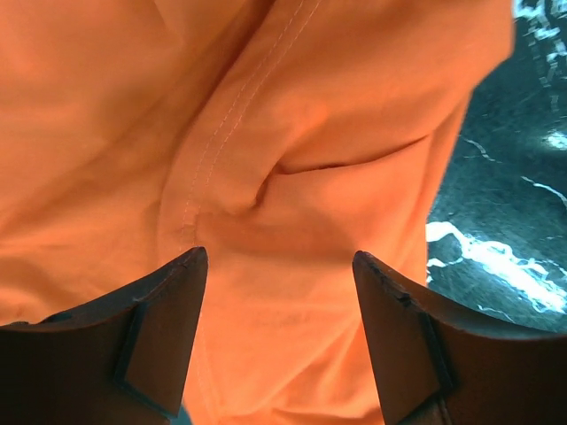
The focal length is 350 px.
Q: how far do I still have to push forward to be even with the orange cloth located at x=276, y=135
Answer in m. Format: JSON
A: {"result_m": 0.042}
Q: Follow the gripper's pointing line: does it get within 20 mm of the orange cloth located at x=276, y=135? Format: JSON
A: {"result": false}
